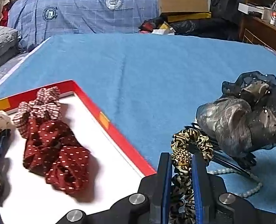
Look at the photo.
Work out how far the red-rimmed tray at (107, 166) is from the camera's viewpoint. 9.3 in
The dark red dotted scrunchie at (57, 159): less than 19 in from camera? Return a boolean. True
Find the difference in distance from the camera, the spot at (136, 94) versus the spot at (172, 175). 10.4 in
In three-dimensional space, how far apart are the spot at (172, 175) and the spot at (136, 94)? 10.7 in
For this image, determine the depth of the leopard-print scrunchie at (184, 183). 4.4 in
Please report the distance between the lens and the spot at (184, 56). 21.3 in
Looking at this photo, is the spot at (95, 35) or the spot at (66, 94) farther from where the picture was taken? The spot at (95, 35)
